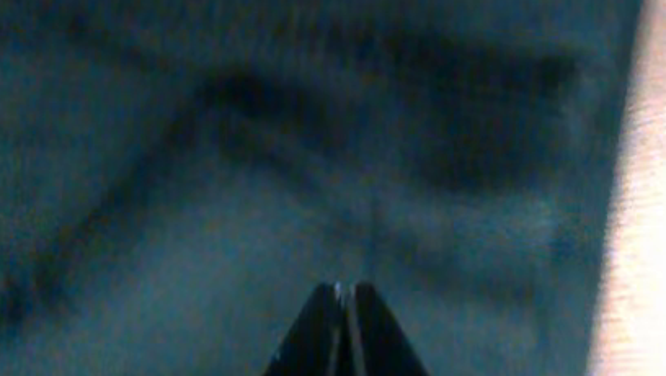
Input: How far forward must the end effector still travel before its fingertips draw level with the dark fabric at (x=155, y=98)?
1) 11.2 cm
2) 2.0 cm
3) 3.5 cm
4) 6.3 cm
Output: 4
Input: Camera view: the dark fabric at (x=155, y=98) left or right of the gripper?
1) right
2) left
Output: 2
